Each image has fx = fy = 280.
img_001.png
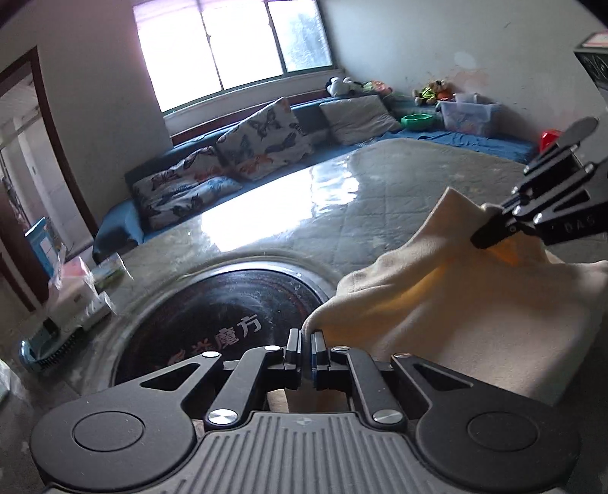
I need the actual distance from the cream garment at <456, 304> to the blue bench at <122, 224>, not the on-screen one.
137.8 centimetres.
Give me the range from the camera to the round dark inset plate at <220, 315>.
26.2 centimetres.
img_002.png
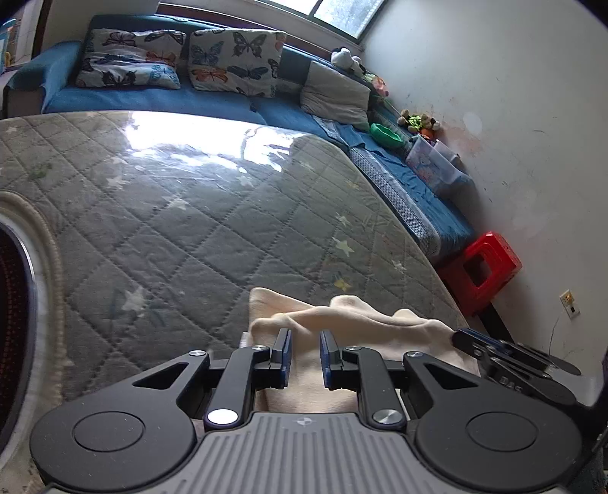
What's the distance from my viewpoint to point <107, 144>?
26.6 centimetres.
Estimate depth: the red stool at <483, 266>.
146.4 centimetres.
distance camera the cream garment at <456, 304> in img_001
18.0 centimetres.
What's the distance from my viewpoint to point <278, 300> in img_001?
26.0 centimetres.
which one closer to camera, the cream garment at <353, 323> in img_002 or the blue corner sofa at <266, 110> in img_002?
The cream garment.
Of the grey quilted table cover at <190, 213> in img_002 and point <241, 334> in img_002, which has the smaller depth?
Point <241, 334> in img_002.
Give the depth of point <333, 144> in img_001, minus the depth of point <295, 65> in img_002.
41.9 centimetres.
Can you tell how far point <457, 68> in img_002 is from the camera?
159.8 centimetres.
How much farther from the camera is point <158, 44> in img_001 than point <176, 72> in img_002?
52.4 centimetres.
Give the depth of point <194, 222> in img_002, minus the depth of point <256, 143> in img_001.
-154.0 centimetres.
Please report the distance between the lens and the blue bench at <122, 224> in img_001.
113.1 centimetres.
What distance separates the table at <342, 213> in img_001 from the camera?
36.9 centimetres.
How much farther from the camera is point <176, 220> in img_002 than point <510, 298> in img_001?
7.5 centimetres.
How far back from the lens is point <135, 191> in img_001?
157.6 centimetres.
